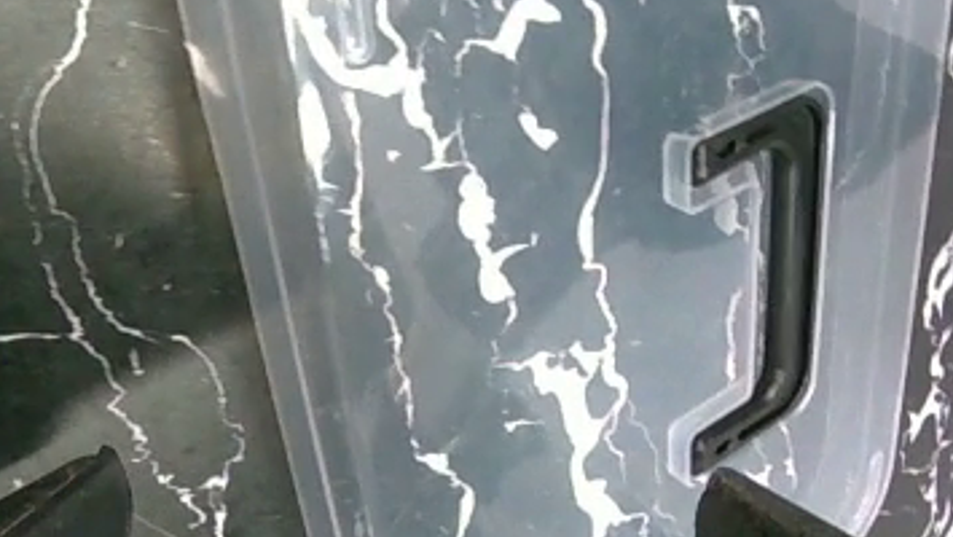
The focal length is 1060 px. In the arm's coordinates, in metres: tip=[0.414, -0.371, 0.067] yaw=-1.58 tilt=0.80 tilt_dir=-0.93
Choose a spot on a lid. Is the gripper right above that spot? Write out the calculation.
Lid: at (565, 9)
Going straight down, the gripper lands at: (252, 382)
Error right in the image ≈ 0.068 m
Error up in the image ≈ 0.056 m
Image right, in the arm's axes = (cos(yaw), sin(yaw)) = (cos(-1.58), sin(-1.58)) = (-0.009, -1.000)
Image up, in the arm's axes = (-sin(yaw), cos(yaw)) = (1.000, -0.009)
Move = error right × image right + error up × image up = 0.068 × (-0.009, -1.000) + 0.056 × (1.000, -0.009) = (0.055, -0.069) m
New position = tip + move = (0.414, -0.371) + (0.055, -0.069) = (0.469, -0.440) m
Distance to move = √(0.055² + (-0.069)²) = 0.088 m
Lined up (within 0.02 m)? 0.088 ≥ 0.02, so no
